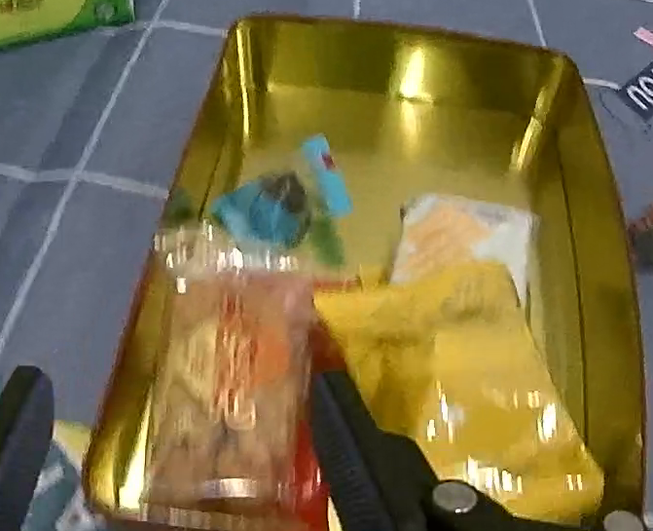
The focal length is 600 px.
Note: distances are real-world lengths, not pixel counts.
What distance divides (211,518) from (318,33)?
22.5 centimetres

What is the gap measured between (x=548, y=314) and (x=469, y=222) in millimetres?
58

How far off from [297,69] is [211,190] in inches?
3.58

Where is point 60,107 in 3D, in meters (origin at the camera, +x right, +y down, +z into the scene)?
(-0.146, -0.088, 0.300)

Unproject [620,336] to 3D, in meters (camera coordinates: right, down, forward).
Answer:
(0.113, 0.028, 0.206)

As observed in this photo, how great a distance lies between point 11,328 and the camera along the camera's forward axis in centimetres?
22.7

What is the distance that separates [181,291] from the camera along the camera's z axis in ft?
0.595

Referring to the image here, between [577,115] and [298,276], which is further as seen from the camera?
[577,115]

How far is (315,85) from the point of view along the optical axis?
309 mm

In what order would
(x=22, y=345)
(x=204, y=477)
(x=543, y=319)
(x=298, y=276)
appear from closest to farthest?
(x=204, y=477) < (x=298, y=276) < (x=22, y=345) < (x=543, y=319)

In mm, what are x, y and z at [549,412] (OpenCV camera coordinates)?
(70, 44, 170)

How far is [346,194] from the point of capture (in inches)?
9.91

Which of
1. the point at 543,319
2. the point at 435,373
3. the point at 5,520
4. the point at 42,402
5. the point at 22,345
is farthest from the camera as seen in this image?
the point at 543,319

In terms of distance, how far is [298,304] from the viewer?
0.190 meters

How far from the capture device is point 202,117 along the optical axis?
0.236 meters

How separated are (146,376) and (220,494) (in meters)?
0.056

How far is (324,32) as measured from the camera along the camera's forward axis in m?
0.278

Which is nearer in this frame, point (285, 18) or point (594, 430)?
point (594, 430)

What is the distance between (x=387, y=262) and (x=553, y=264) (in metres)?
0.079

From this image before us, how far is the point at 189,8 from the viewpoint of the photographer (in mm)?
352

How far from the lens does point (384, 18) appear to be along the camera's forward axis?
14.04 inches

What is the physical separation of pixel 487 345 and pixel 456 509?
0.351 feet

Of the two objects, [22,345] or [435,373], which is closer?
[435,373]
